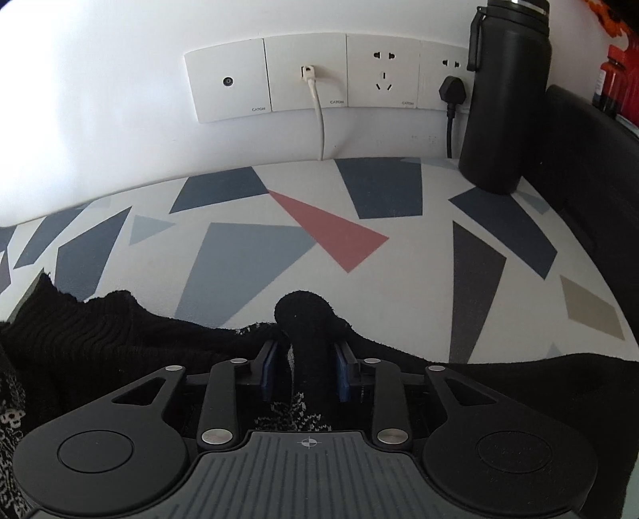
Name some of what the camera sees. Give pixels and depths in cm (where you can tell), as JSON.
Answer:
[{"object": "black bottle", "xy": [505, 100], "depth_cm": 21.9}, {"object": "sockets", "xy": [320, 76], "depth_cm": 28.0}, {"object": "black case", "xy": [591, 168]}]

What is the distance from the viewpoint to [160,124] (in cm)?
30.0

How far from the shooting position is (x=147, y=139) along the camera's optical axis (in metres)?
0.311

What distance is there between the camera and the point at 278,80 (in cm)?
28.0

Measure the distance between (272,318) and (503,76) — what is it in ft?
1.063

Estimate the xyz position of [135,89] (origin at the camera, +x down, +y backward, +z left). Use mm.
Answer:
(-225, -261, 201)

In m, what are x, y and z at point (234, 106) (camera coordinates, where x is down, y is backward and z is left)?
(-0.198, -0.298, 0.082)

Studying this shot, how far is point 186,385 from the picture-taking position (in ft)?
0.266

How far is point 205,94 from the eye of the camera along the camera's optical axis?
28.2 centimetres

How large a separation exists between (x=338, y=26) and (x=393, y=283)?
277 mm

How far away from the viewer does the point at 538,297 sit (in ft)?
0.654

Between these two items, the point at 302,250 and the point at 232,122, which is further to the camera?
the point at 232,122

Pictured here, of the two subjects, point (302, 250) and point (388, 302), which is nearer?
point (388, 302)

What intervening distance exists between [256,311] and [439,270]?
5.77 inches

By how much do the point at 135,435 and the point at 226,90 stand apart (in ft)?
1.122

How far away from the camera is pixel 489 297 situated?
0.205 metres

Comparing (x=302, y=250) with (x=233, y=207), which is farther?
(x=233, y=207)

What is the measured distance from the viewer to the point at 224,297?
0.221 m
